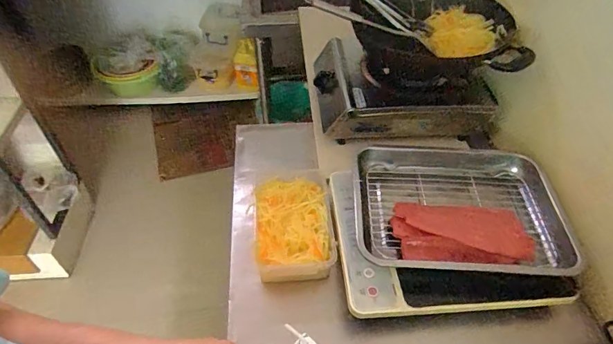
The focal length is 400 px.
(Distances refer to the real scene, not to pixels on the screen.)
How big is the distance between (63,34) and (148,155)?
78.4 cm

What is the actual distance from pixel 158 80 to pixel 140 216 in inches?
33.10

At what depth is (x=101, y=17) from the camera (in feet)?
6.421

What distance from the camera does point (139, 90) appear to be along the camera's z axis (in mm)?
2255

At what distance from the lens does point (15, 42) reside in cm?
200.4

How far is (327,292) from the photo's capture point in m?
0.653

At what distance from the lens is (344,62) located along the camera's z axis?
105.1 cm

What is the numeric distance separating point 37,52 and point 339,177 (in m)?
2.053

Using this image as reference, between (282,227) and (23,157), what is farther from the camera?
(23,157)

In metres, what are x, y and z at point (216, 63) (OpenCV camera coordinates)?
(-0.496, -0.598, 2.197)

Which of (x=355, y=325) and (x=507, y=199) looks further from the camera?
(x=507, y=199)

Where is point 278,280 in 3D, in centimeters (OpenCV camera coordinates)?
(-4.7, 18.1, 66.6)

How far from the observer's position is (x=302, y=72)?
2.023 m

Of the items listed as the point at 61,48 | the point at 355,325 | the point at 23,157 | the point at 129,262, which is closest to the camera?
the point at 355,325

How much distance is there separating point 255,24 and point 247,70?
2.557ft

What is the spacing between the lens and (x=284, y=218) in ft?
2.338

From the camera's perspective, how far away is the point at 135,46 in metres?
2.106

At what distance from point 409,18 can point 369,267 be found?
62.4 centimetres

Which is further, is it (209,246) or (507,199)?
(209,246)

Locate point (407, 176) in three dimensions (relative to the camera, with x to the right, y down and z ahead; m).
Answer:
(0.194, 0.009, 0.766)

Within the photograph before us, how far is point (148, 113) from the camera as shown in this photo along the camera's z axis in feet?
7.613

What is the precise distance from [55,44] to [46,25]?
0.350ft

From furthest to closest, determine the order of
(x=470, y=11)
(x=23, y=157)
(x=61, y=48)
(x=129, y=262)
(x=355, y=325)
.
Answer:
1. (x=61, y=48)
2. (x=129, y=262)
3. (x=23, y=157)
4. (x=470, y=11)
5. (x=355, y=325)
